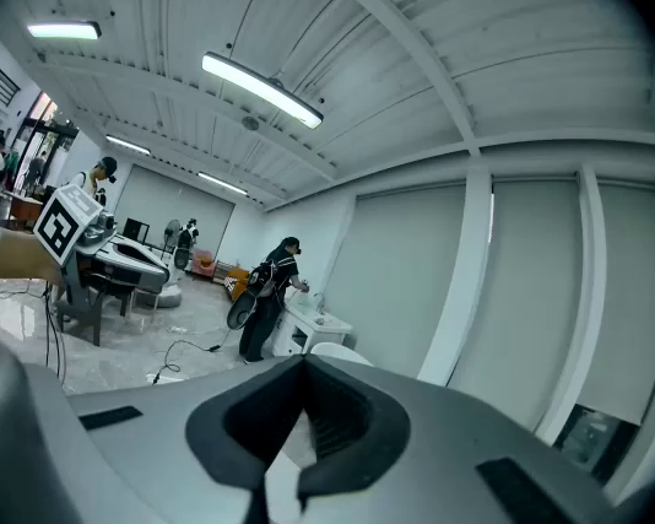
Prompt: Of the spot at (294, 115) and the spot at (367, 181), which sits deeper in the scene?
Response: the spot at (367, 181)

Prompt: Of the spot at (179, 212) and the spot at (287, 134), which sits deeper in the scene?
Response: the spot at (179, 212)

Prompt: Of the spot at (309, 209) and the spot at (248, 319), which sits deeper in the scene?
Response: the spot at (309, 209)

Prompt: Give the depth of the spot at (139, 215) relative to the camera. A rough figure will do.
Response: 3.4 metres

